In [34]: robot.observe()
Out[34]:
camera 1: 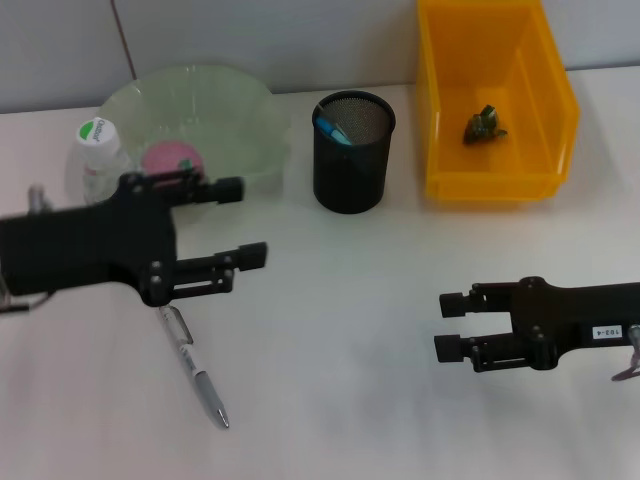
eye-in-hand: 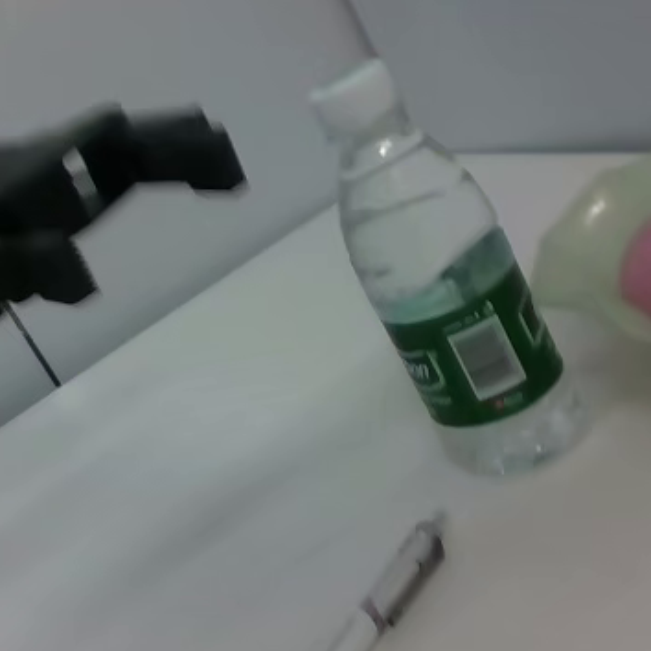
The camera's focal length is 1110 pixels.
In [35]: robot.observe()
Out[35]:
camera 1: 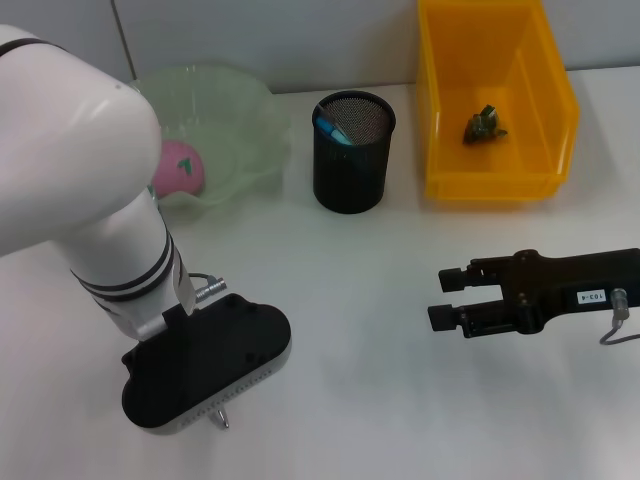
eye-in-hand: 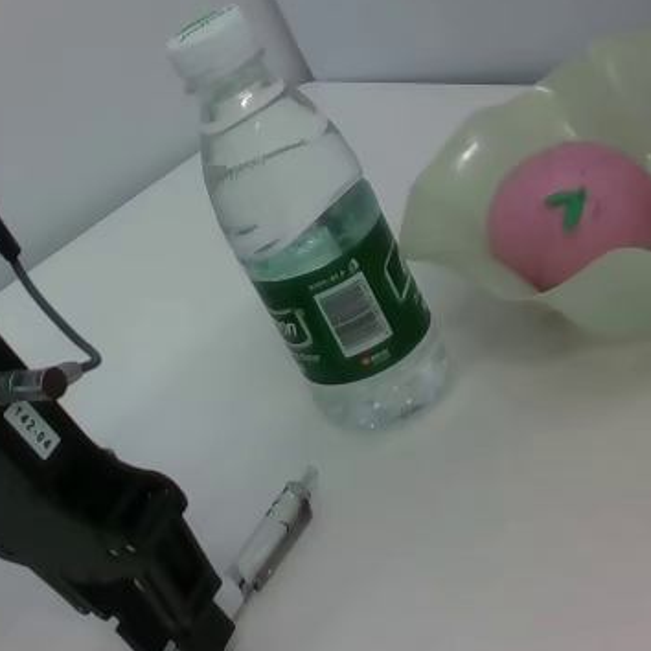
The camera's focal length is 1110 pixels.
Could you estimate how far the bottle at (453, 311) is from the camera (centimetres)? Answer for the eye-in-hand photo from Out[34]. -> 43.1 cm.
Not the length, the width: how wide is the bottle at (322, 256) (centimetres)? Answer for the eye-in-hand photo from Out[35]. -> 5.8 cm.
